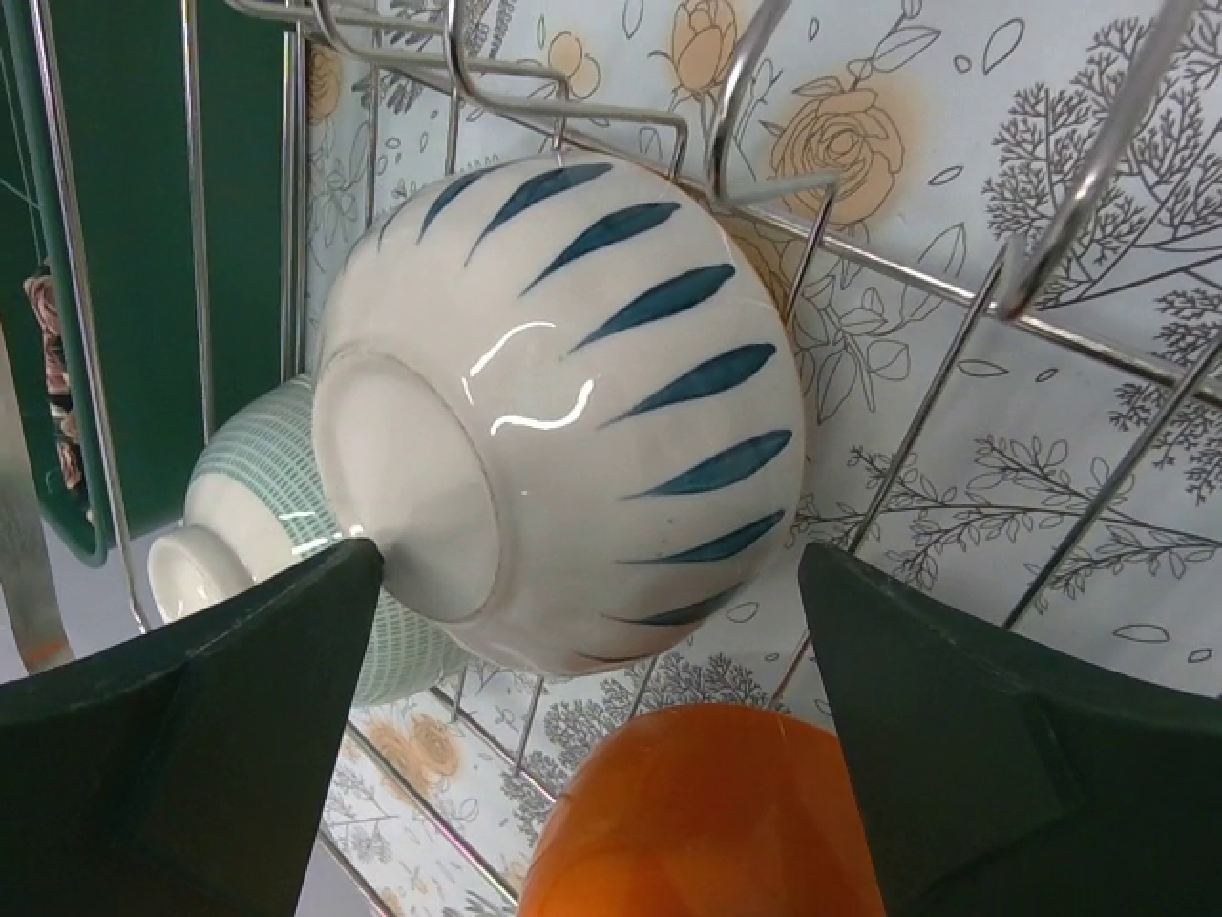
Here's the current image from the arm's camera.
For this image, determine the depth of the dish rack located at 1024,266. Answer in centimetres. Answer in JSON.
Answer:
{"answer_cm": 13.5}
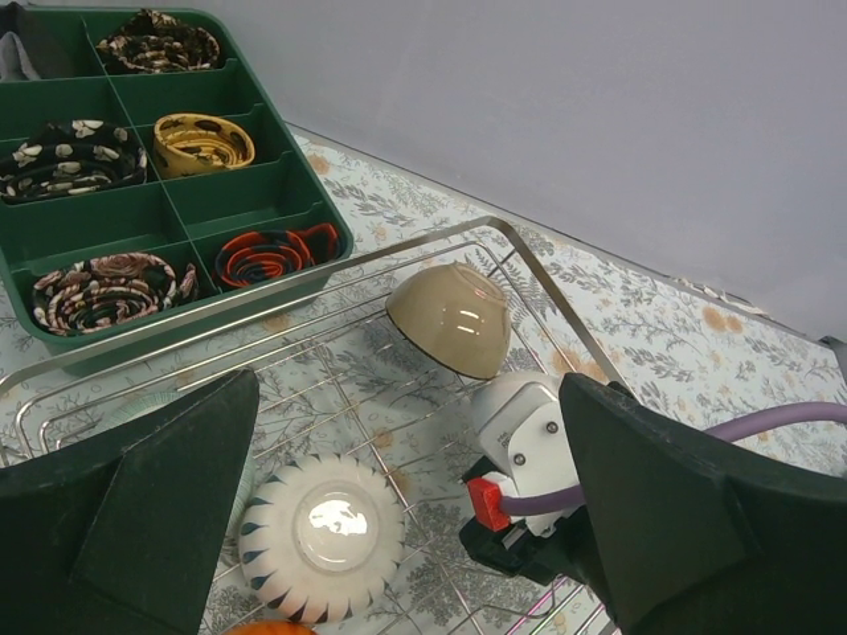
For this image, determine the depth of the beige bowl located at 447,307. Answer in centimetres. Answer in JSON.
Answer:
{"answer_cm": 39.9}
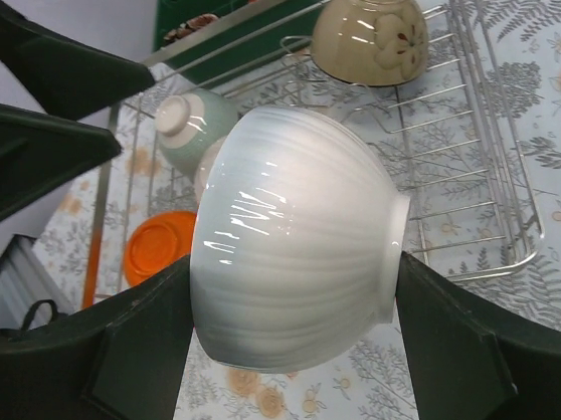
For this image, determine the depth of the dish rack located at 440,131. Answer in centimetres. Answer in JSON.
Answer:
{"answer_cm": 38.9}
